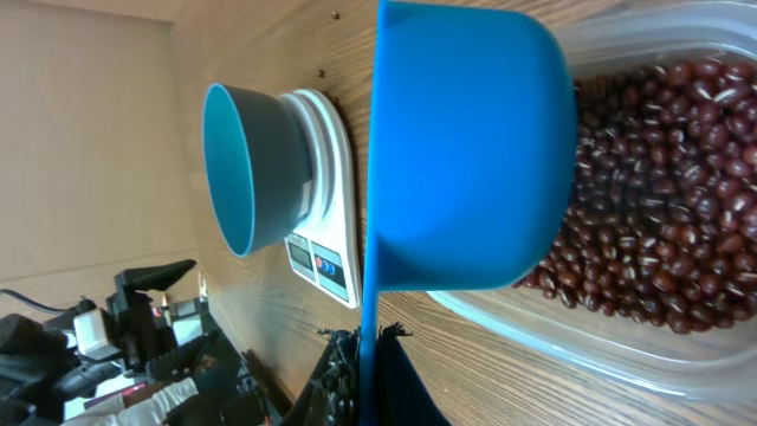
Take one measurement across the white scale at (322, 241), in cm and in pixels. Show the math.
True size ~ 21.7 cm
Edges: (310, 91), (325, 292)
Apparent size = sqrt((325 - 310)**2 + (292 - 91)**2) = 202 px
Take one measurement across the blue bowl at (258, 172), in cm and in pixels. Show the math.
True size ~ 13.7 cm
Edges: (242, 89), (273, 242)
Apparent size = sqrt((273 - 242)**2 + (242 - 89)**2) = 156 px
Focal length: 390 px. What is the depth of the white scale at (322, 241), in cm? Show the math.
Depth = focal length * true size / apparent size = 390 * 21.7 / 202 = 41.9 cm
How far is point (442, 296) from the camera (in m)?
0.294
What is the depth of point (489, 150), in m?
0.095
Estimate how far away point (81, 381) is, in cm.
44.1
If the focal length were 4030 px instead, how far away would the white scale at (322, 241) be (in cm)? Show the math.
Depth = focal length * true size / apparent size = 4030 * 21.7 / 202 = 432.9 cm
